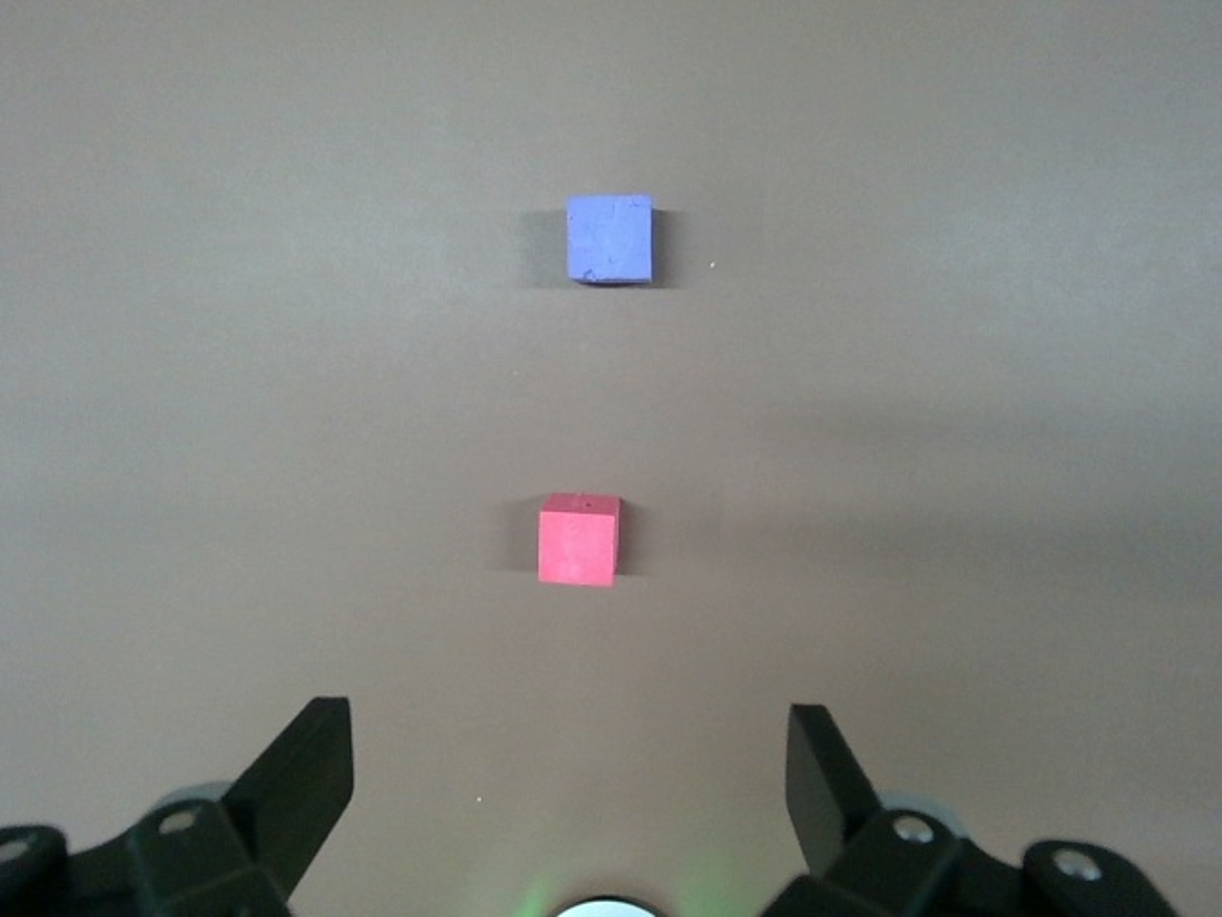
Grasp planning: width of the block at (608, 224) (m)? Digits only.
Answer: 0.061
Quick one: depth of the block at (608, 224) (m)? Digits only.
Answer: 0.535
